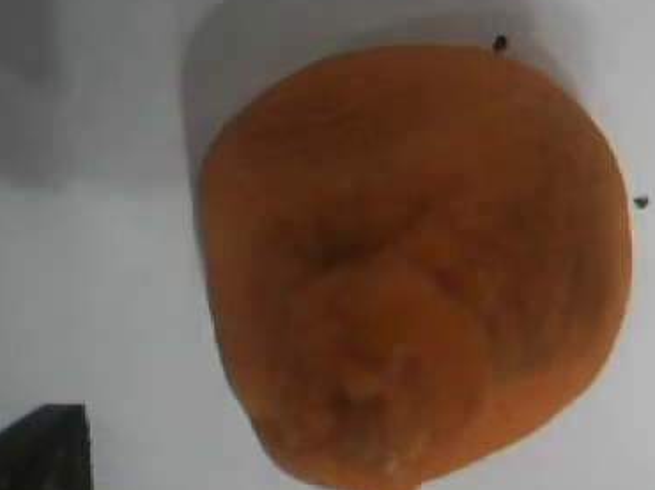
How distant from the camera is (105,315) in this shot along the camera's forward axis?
0.536 ft

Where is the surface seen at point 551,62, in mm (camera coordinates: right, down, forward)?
(35, -29, 141)

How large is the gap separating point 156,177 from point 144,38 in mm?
23

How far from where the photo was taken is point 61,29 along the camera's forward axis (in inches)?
5.88

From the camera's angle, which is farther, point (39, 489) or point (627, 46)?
point (627, 46)

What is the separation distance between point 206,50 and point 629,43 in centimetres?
6.7

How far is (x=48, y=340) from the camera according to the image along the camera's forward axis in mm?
167

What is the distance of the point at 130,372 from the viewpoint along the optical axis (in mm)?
166

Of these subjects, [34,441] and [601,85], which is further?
[601,85]

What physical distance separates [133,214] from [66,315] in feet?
0.076

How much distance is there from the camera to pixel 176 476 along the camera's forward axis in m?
0.172

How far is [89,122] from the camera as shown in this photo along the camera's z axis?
15.3 cm

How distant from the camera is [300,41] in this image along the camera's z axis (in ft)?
0.475

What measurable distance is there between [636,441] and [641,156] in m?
0.052

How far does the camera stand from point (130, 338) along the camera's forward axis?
0.539 feet

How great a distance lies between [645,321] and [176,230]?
0.267ft

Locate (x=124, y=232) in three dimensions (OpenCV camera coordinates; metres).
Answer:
(-0.034, -0.002, 0.158)

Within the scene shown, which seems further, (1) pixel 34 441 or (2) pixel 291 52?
(2) pixel 291 52

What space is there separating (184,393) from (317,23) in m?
0.070

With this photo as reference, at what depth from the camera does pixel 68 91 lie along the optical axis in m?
0.152

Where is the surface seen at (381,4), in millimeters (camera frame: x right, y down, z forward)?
(8, -38, 142)
